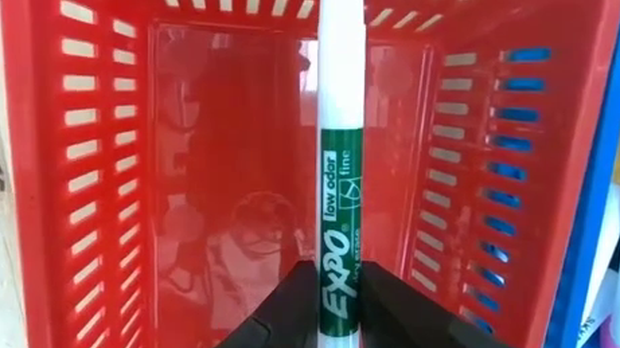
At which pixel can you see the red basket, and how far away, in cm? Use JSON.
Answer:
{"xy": [106, 159], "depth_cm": 10.2}

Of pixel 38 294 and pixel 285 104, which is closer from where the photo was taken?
pixel 38 294

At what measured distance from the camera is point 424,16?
12.7cm

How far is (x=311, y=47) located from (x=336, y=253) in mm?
70

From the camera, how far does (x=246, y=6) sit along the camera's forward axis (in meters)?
0.118

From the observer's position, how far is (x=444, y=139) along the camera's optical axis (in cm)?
14.4

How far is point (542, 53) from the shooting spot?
10.8 centimetres

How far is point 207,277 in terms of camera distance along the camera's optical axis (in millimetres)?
145

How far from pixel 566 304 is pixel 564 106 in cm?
4.8

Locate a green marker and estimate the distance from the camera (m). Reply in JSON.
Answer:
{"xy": [336, 199], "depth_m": 0.094}

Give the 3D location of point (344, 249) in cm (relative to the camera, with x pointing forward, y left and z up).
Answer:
(9.5, -0.8, -1.7)

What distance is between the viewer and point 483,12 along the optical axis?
11.9 centimetres

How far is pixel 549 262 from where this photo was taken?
10.7 centimetres

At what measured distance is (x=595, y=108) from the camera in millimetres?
97

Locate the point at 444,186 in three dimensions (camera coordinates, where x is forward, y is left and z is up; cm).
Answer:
(14.4, -4.4, -0.4)

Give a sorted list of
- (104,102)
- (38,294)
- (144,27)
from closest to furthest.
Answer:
(38,294)
(104,102)
(144,27)

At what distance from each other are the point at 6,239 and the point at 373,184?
0.119 meters

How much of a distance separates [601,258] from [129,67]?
15.8 centimetres

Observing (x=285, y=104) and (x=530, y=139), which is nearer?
(x=530, y=139)
